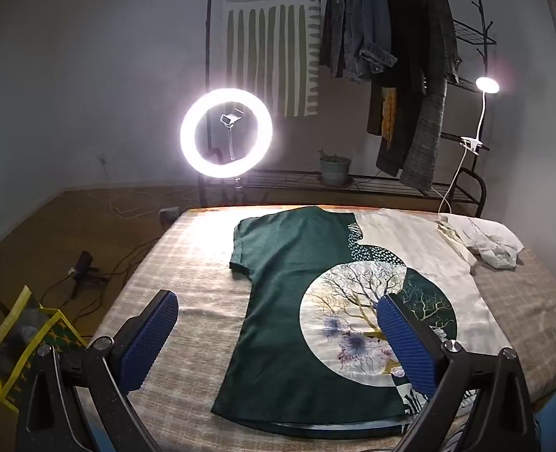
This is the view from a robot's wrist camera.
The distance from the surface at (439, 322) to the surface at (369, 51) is 783 mm.
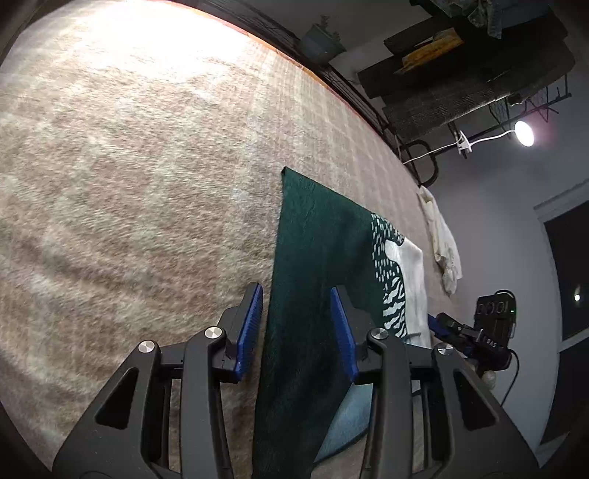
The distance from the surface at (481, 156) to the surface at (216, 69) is 1855 mm.
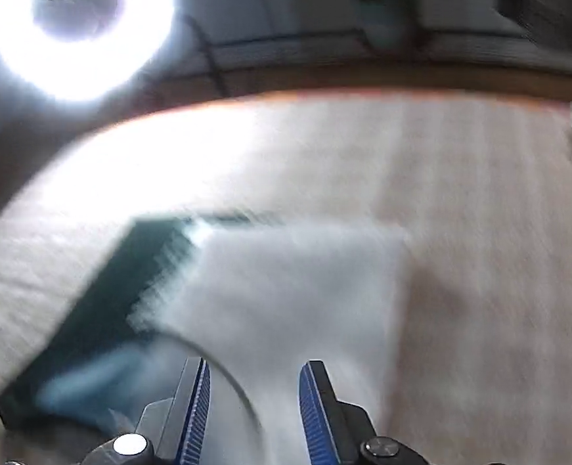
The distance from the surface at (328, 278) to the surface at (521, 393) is 135 mm.
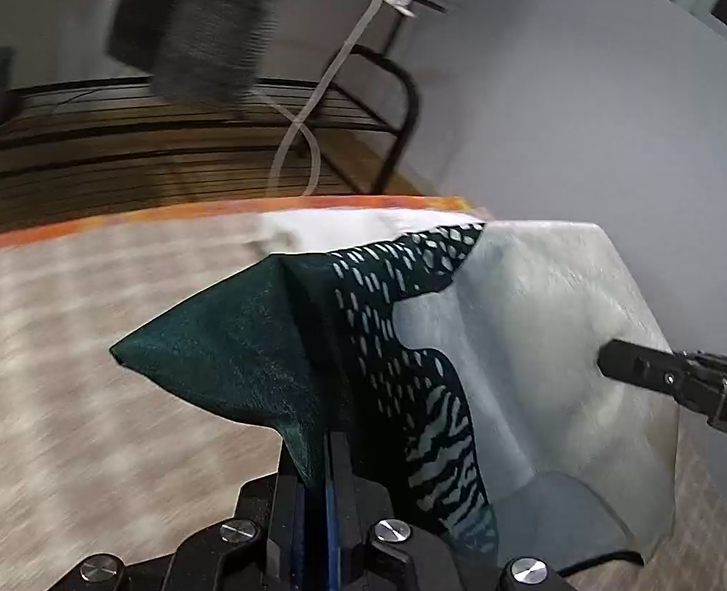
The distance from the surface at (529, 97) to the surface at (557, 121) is 118 mm.
